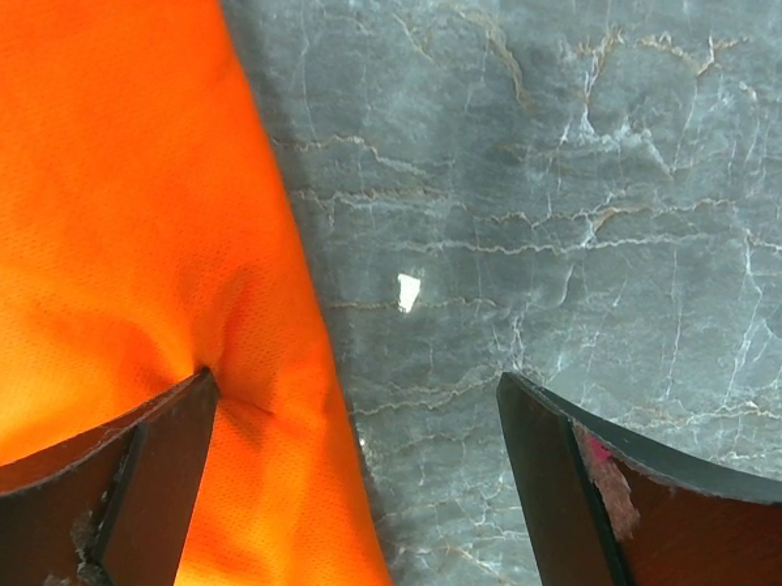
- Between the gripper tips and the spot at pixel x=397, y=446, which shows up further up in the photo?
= the gripper tips
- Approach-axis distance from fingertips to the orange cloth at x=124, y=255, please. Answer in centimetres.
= 1.8
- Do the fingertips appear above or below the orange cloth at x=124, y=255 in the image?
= below
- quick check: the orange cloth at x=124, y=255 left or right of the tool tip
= left
